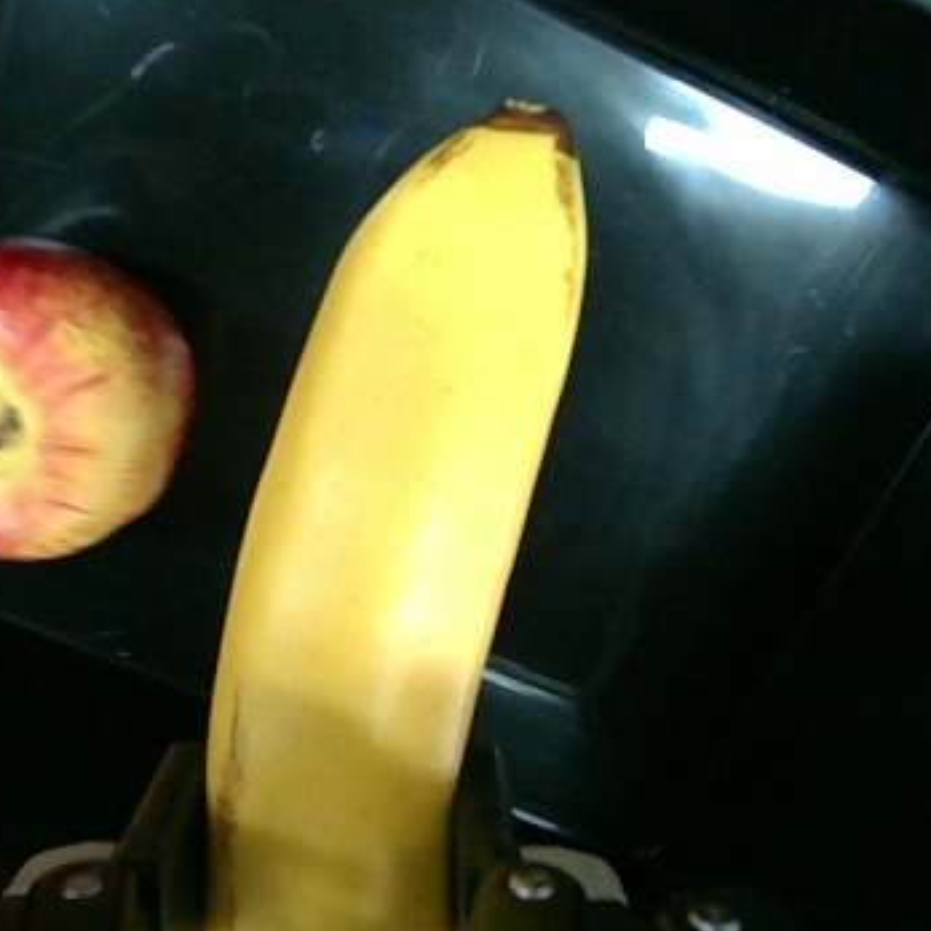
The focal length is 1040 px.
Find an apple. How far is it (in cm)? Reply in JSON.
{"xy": [14, 399], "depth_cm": 21.6}
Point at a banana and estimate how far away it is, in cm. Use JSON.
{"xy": [386, 597], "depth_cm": 13.5}
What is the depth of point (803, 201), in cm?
26.7
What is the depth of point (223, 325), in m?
0.276
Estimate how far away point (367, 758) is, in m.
0.136
